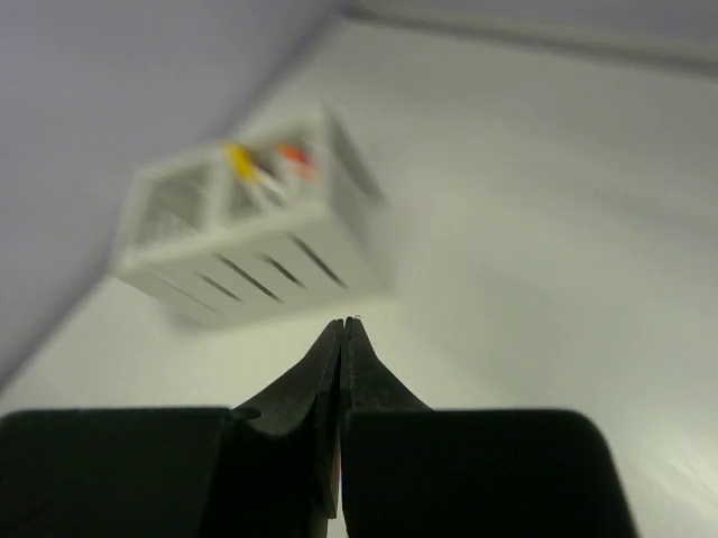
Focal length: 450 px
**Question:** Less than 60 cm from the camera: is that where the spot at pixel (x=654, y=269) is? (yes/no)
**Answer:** yes

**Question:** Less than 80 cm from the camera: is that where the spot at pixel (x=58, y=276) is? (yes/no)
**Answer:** yes

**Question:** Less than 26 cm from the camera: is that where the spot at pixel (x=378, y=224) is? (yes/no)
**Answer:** no

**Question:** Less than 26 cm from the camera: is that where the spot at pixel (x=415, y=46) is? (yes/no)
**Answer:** no

